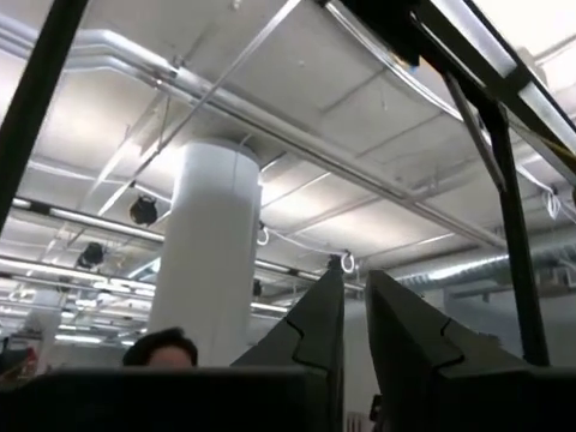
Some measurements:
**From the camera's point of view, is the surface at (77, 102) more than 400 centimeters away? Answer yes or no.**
No

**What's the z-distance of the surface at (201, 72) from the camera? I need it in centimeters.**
247.5 centimeters

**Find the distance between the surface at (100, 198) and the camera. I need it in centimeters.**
413.5 centimeters

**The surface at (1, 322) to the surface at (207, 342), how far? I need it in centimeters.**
505.1 centimeters

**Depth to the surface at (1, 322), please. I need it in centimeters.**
619.9 centimeters

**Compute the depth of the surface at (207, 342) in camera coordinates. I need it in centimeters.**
283.2 centimeters

